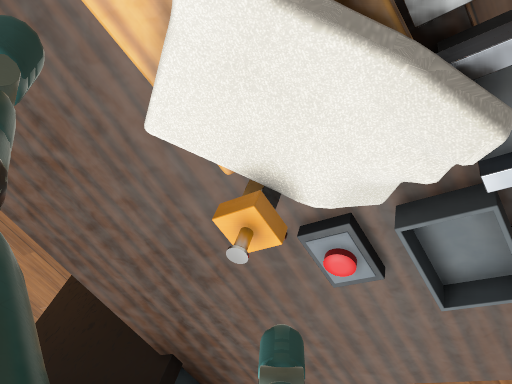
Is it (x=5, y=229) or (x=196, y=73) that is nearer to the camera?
(x=196, y=73)

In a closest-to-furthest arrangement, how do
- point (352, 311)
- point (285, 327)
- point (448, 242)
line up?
point (285, 327)
point (448, 242)
point (352, 311)

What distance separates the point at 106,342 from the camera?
58.03 inches

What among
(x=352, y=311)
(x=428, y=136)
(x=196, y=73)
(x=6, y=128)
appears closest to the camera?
(x=6, y=128)

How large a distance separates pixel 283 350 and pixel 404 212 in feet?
1.766

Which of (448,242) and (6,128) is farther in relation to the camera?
(448,242)

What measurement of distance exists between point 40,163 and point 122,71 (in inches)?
12.49

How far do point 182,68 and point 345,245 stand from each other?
0.403 meters

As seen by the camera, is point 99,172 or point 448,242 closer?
point 448,242

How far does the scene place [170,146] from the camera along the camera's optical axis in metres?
0.736

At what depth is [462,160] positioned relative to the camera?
0.445m

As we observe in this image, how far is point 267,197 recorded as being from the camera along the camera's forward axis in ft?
1.899

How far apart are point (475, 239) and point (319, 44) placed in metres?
0.437

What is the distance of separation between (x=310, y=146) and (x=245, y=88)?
0.101m

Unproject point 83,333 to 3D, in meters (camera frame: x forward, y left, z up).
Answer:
(1.612, 0.635, -0.521)

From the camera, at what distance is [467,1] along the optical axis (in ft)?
1.546

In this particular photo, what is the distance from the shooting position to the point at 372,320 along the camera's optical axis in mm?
888

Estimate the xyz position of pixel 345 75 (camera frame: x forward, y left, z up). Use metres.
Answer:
(0.441, -0.090, 0.117)

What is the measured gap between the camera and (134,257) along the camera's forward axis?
97.6 centimetres

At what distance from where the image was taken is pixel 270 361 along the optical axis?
16.6 centimetres

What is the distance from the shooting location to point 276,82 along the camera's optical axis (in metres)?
0.476

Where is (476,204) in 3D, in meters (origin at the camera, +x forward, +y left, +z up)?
(0.594, -0.299, -0.017)

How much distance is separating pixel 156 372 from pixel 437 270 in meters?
0.829
